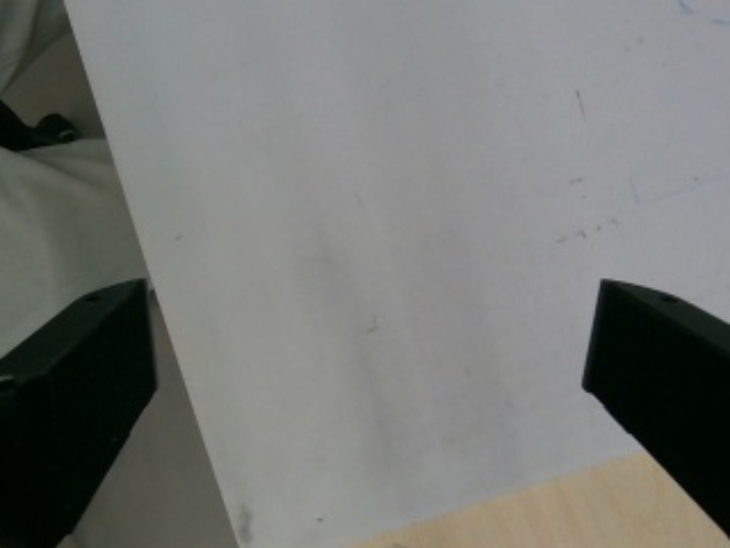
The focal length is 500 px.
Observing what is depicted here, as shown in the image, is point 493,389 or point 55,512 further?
point 493,389

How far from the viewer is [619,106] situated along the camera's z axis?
269mm

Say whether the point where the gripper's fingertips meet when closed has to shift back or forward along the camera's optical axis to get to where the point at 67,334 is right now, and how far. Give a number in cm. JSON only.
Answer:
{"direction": "back", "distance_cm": 4.1}

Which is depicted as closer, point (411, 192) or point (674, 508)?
point (411, 192)

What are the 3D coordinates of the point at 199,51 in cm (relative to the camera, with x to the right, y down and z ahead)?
(-8.5, -11.4, 24.6)

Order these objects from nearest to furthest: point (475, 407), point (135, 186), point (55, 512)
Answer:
point (55, 512) < point (135, 186) < point (475, 407)

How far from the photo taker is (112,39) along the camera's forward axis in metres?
0.242

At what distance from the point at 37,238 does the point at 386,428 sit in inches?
11.49

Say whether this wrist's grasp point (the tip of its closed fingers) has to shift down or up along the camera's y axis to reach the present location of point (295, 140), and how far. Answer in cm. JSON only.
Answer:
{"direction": "up", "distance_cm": 7.5}

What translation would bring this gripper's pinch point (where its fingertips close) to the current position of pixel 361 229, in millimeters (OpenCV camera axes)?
(-1, -29, 143)

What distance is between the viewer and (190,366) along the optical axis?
0.814ft

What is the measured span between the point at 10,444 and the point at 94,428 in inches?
0.66

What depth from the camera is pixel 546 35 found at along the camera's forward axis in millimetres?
264

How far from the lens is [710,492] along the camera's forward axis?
7.7cm

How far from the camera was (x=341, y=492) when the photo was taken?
10.14 inches

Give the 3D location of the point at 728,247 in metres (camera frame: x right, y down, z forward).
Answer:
(0.191, -0.014, 0.276)

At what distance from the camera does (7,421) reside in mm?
57

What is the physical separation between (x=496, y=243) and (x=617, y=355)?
0.567 ft

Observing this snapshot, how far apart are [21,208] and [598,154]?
1.276 feet

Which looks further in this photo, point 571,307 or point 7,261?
point 7,261

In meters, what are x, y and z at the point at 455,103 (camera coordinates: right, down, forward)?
(0.046, -0.088, 0.260)

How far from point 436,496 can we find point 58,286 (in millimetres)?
309

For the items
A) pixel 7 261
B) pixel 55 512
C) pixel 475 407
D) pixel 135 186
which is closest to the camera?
pixel 55 512

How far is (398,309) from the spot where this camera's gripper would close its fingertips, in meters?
0.148

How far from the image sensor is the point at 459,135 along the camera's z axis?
26.0 cm

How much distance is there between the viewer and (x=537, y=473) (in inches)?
10.58

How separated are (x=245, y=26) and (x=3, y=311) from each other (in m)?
0.288
